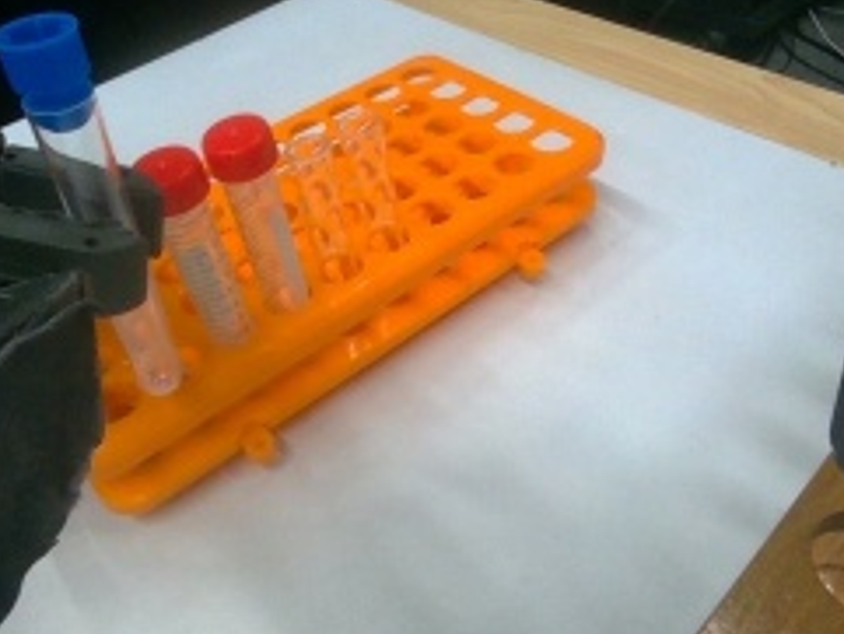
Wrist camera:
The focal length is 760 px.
### If things can only be pushed rightward in the camera's view, which of the red cap at (243, 152) or the blue-capped tube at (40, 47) should be pushed to widen the gap between them?
the red cap

### For someone facing the camera, would it be right to tell them the red cap at (243, 152) is on their left compared to the blue-capped tube?
yes

### If you convert top-origin pixel y to y-up coordinates using y' = height - y, which has the smaller y', the blue-capped tube or the red cap at (243, 152)?
the red cap

